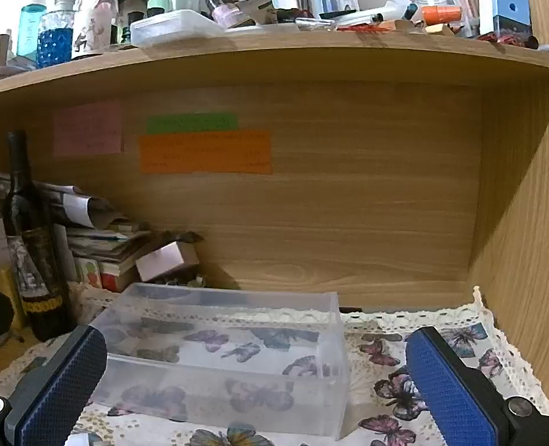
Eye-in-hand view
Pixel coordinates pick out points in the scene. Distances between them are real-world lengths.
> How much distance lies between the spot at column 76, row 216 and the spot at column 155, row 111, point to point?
19.8 centimetres
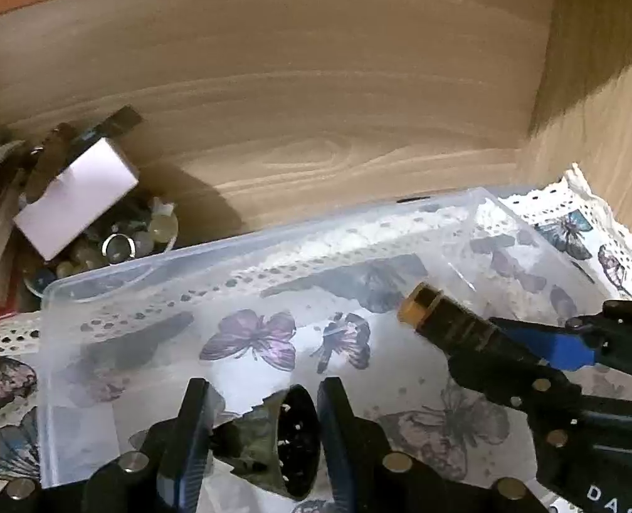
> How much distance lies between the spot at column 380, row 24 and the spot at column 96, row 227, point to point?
25.8 centimetres
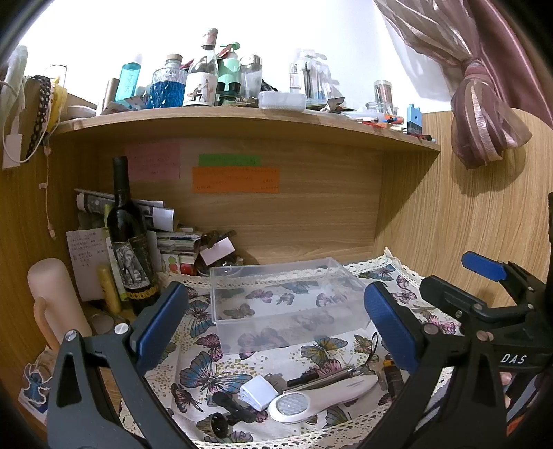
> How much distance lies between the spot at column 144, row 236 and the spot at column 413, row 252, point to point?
59.2 centimetres
